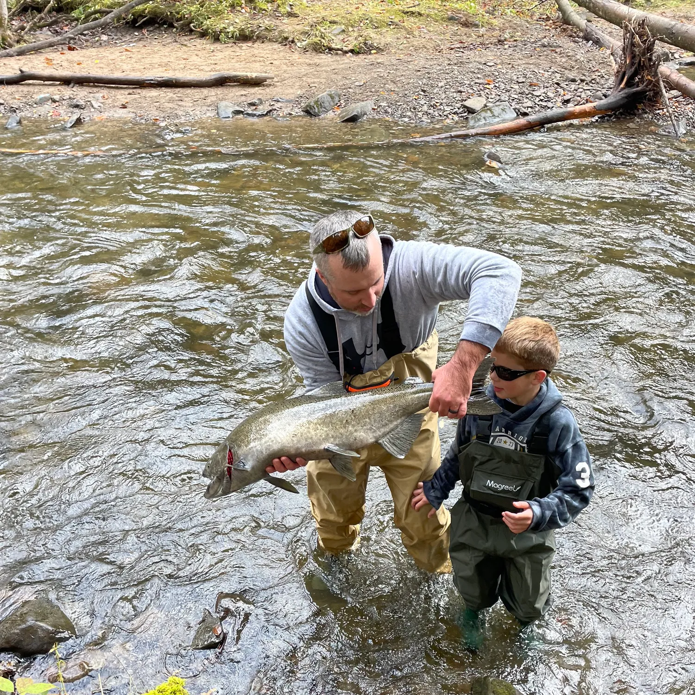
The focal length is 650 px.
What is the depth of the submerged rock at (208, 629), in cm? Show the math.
Edges: (206, 609), (206, 649)
True span ≈ 23.0 cm
Span in the image = 649 - 609 = 40 px
Distance = focal length * true span / span in the image = 650 * 23.0 / 40 = 373.8 cm
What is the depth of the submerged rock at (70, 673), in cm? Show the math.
Edges: (47, 679), (92, 668)
True span ≈ 25.4 cm
Span in the image = sqrt((92 - 47)^2 + (679 - 668)^2) = 46 px
Distance = focal length * true span / span in the image = 650 * 25.4 / 46 = 358.9 cm
